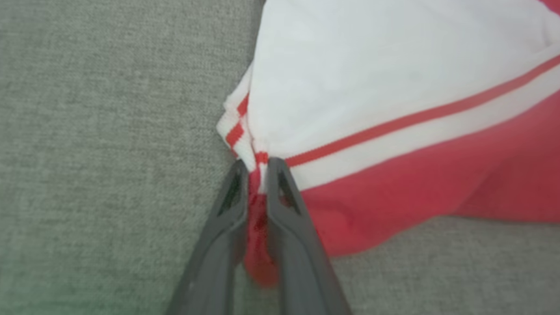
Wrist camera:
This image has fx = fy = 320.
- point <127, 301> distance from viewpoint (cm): 8.2
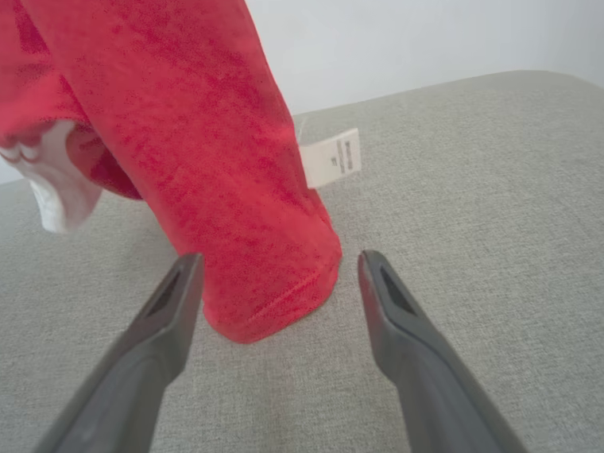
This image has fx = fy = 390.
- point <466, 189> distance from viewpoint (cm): 28.3
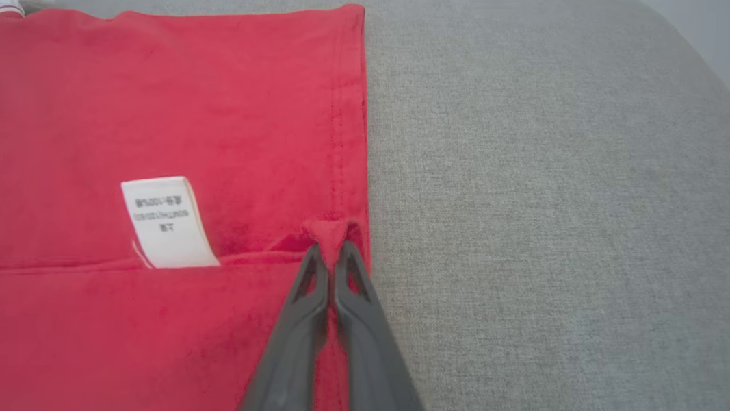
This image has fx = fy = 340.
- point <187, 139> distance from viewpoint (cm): 18.9
